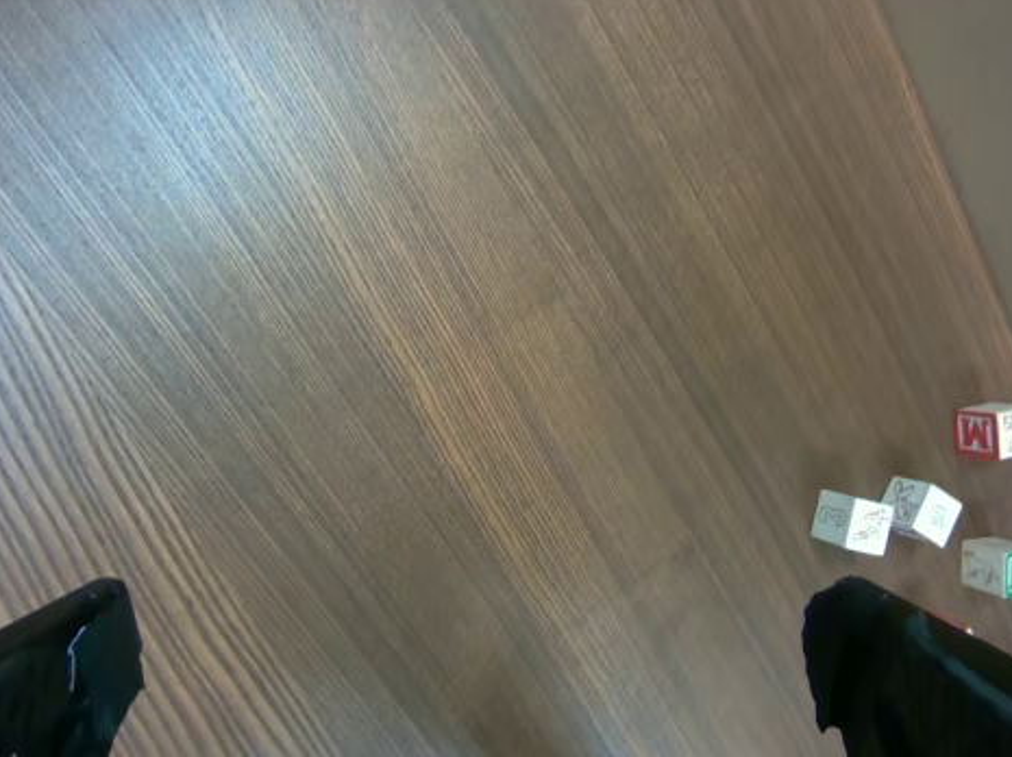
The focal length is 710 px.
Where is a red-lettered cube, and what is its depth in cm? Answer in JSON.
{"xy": [993, 429], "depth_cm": 44.3}
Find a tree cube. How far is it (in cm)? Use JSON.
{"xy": [854, 518], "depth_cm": 40.9}
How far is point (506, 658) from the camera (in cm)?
37.7
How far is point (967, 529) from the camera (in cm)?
47.5
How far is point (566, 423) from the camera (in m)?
0.386
